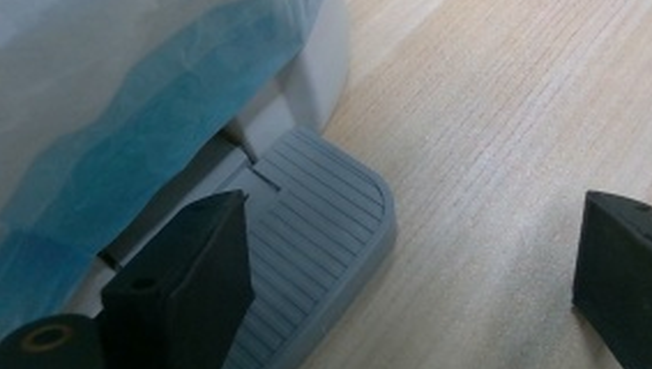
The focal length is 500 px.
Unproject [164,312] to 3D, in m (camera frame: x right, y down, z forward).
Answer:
(-0.020, 0.016, 0.065)

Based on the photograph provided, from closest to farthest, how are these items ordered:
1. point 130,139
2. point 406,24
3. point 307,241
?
point 130,139 < point 307,241 < point 406,24

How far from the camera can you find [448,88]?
14.4 cm

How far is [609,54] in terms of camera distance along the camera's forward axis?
0.454 feet

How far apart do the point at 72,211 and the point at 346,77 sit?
8.8cm

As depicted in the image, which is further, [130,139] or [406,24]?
[406,24]

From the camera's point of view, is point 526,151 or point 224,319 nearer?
point 224,319

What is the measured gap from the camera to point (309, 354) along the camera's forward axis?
0.361 ft

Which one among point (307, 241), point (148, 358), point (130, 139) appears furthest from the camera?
point (307, 241)

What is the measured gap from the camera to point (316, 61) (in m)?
0.126

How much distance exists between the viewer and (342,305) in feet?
0.366

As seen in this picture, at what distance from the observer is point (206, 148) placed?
0.122 m

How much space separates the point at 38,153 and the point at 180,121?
0.091 ft

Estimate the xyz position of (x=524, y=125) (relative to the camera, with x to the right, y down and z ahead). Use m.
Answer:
(0.054, -0.016, 0.131)

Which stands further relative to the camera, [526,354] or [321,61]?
[321,61]

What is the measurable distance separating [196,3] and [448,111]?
83mm

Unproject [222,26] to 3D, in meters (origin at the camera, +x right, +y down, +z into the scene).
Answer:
(-0.017, -0.027, 0.087)

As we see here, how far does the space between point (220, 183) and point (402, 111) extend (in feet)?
0.179

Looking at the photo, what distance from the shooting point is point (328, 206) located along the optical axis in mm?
119

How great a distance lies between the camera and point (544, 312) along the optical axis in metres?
0.104

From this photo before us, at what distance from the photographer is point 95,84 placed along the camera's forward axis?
0.070 meters

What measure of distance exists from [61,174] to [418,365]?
3.00 inches

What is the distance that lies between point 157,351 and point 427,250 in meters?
0.069
